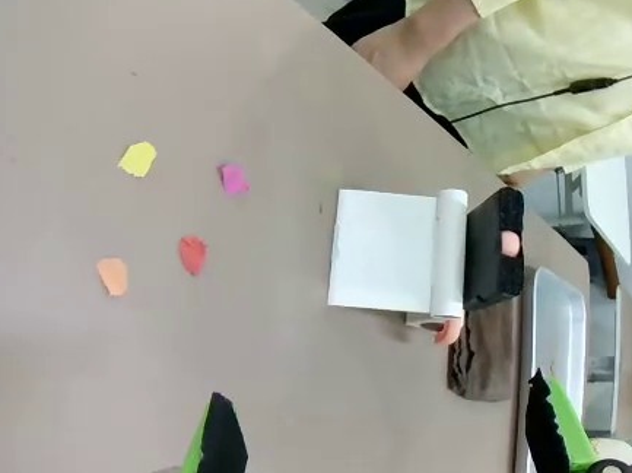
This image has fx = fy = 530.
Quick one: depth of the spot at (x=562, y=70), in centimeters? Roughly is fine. I'd estimate 61 cm.
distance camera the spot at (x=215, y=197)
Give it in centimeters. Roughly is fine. Maybe 36 cm.
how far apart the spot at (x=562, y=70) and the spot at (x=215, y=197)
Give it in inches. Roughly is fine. It comes to 20 in.
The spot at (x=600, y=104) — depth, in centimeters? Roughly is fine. The spot at (x=600, y=104) sits about 61 cm away.
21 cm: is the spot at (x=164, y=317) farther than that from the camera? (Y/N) Y
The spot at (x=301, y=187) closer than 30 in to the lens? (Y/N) Y
